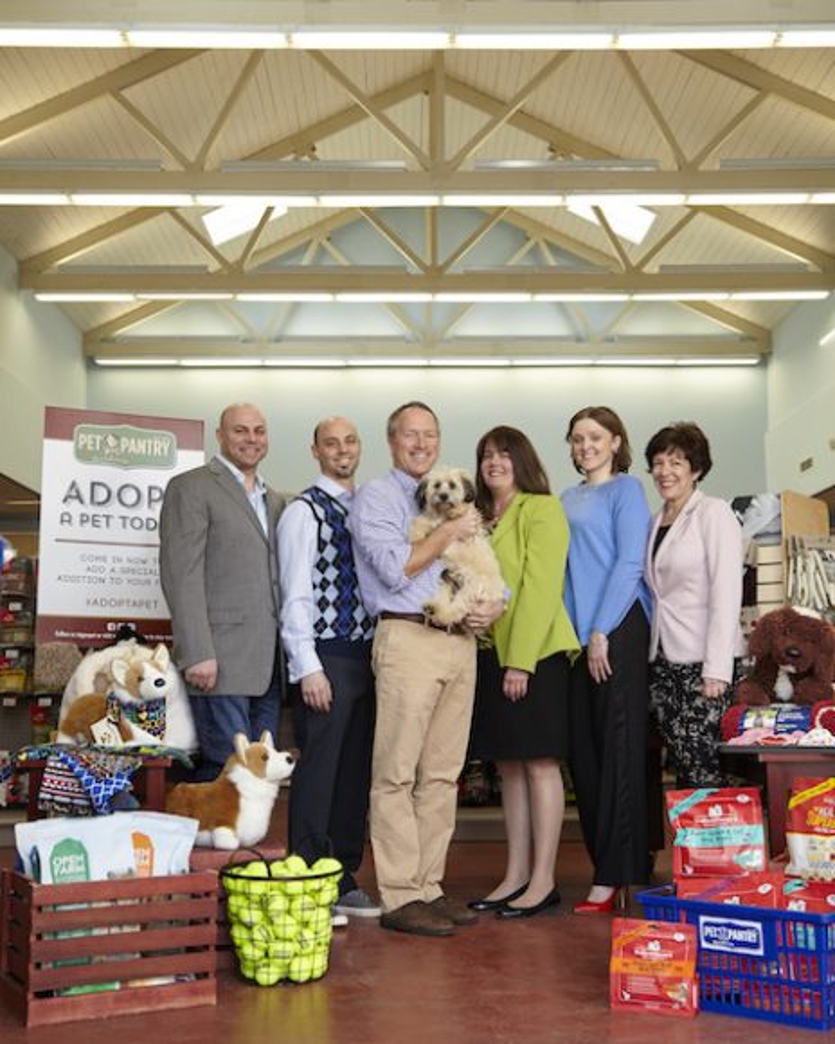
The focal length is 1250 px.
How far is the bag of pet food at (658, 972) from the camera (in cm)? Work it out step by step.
Edge pixels: (654, 920), (655, 1013)
Actual size ≈ 20.5 cm
Size in pixels = sqrt((655 - 654)^2 + (1013 - 920)^2) = 93 px
Depth = focal length * actual size / size in pixels = 1250 * 20.5 / 93 = 275.5 cm
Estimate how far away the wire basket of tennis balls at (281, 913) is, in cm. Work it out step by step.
Edge pixels: (290, 855), (290, 983)
Actual size ≈ 30.2 cm
Size in pixels = 983 - 855 = 128 px
Depth = focal length * actual size / size in pixels = 1250 * 30.2 / 128 = 294.9 cm
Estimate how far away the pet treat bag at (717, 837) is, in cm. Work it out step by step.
Edge pixels: (670, 830), (766, 830)
Actual size ≈ 24.1 cm
Size in pixels = 766 - 670 = 96 px
Depth = focal length * actual size / size in pixels = 1250 * 24.1 / 96 = 313.8 cm
